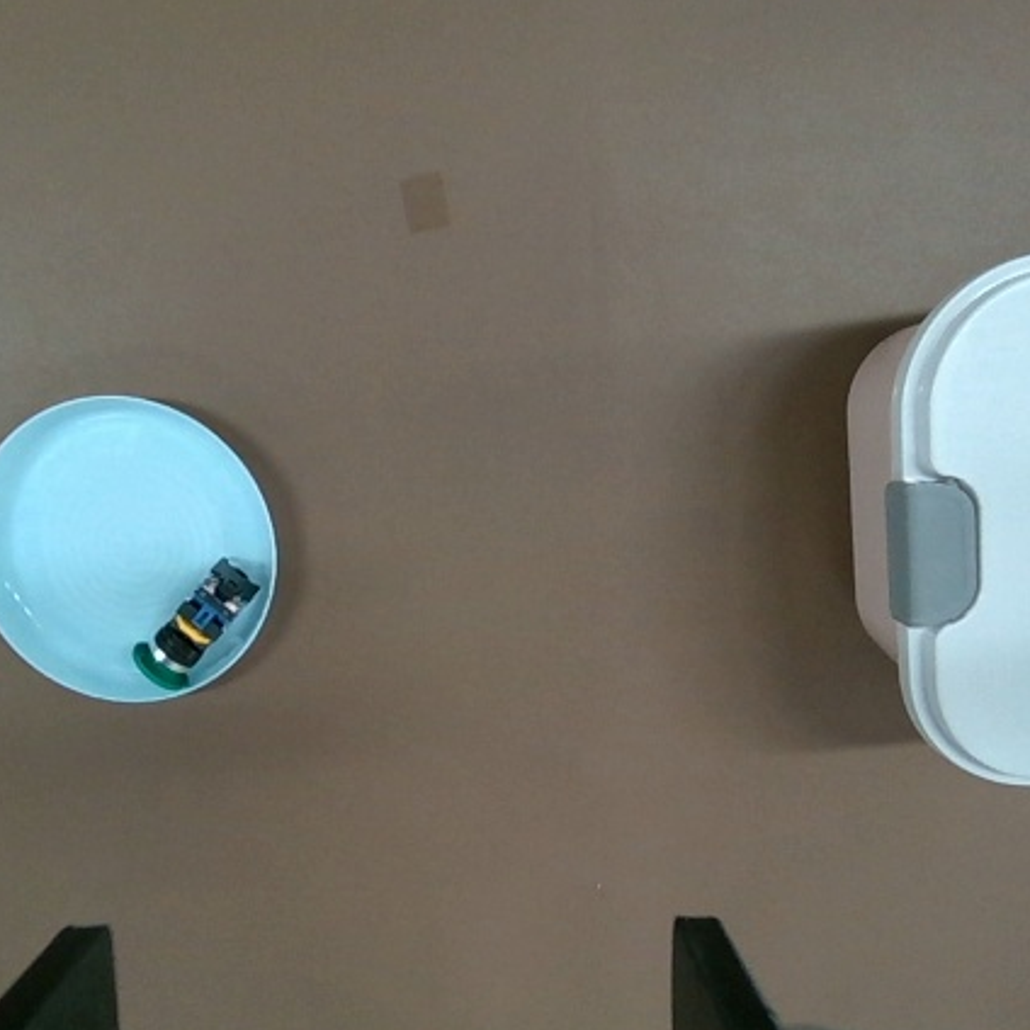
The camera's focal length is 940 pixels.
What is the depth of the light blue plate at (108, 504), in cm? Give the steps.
Real size ≈ 18.4 cm
Edges: (122, 397), (122, 700)
Apparent size = 700 - 397 = 303 px
Depth = focal length * real size / apparent size = 940 * 18.4 / 303 = 57.1 cm
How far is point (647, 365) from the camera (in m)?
0.539
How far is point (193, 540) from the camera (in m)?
0.567
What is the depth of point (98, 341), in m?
0.546
